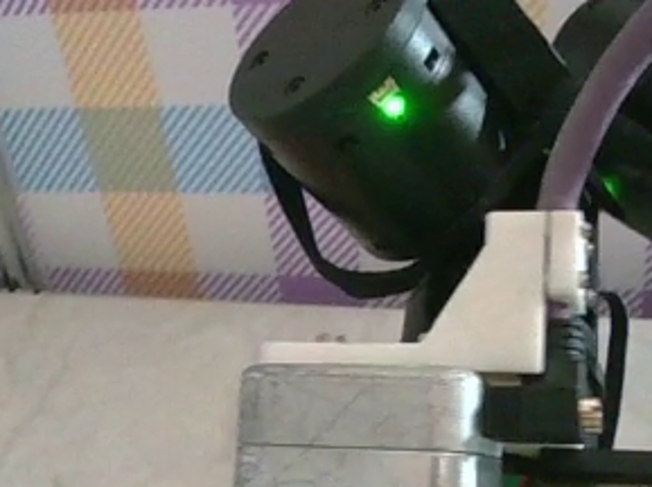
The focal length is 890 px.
1. Could you estimate how far the spot at (208, 253) is from the camera?
around 0.909m
2. distance from camera to the spot at (251, 244)?
around 0.889m
3. Find the distance between the spot at (632, 373) and the camera.
around 0.659m
4. how far away is the spot at (283, 467) from the camera in this shot
around 0.146m
5. Quick one: depth of the spot at (499, 143)?
around 0.230m
6. For this image, determine the depth of the spot at (32, 156).
around 0.912m
7. Report the depth value at the spot at (168, 10).
around 0.796m
